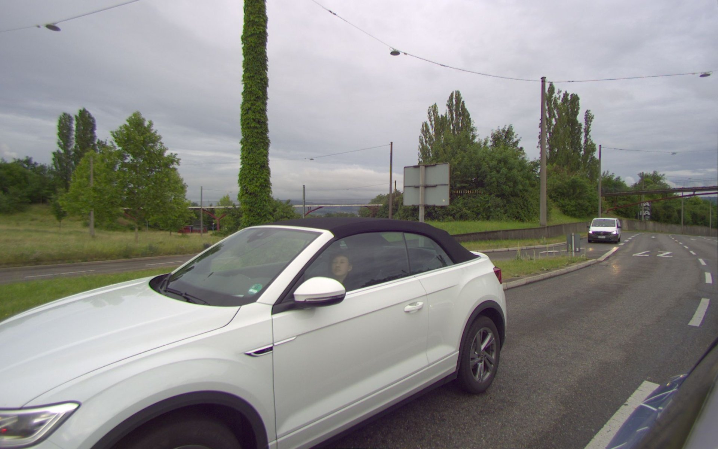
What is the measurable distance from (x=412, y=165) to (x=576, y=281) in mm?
7013

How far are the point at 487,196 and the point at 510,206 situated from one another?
2065mm

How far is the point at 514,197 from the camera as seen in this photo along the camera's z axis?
106 ft

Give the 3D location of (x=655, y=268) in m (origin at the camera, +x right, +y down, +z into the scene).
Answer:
(10.17, 1.55, 12.52)

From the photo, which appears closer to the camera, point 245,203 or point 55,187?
point 245,203

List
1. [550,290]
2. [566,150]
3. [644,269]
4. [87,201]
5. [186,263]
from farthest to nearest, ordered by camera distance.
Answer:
[566,150], [87,201], [644,269], [550,290], [186,263]

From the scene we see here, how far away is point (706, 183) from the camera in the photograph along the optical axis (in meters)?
56.2

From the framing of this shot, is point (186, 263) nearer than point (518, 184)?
Yes

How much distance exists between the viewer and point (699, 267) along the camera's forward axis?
41.7 ft

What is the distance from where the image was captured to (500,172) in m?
32.5

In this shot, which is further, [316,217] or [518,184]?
[518,184]

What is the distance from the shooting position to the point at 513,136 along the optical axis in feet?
124

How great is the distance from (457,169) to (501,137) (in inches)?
209

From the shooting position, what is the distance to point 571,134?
76921 mm

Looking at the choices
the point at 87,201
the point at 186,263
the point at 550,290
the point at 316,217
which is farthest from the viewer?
the point at 87,201

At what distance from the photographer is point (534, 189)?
33628mm

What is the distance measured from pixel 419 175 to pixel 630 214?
3107 inches

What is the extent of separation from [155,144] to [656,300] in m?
32.3

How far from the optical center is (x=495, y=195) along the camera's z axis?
32384 mm

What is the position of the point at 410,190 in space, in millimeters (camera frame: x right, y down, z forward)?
(2205, -1122, 14626)

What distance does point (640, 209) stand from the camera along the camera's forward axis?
245 ft

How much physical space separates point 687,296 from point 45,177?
103 meters

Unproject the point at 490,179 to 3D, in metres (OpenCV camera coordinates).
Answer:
(11.82, -3.42, 32.21)
